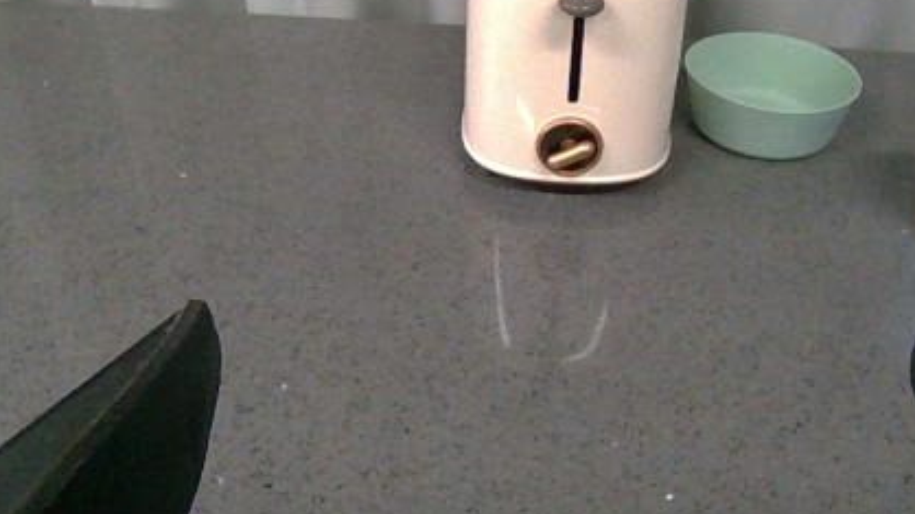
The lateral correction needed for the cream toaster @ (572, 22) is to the right.
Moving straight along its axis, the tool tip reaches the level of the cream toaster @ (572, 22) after 37.5 cm.
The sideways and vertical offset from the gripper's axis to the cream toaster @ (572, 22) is 4.2 cm to the right and 10.8 cm down.
